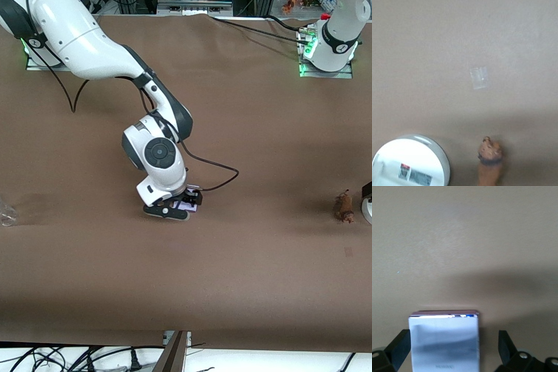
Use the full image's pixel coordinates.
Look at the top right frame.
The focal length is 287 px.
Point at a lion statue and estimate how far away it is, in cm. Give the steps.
Pixel: (488, 171)
Endpoints: (478, 172), (502, 172)
Span in pixels = 502 − 478 = 24 px
Physical span ≈ 3.4 cm
Distance from the camera = focal length × physical span ÷ span in pixels = 287 × 3.4 ÷ 24 = 40.7 cm
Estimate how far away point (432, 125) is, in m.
0.443
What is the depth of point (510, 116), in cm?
42.0
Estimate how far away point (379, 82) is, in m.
0.445
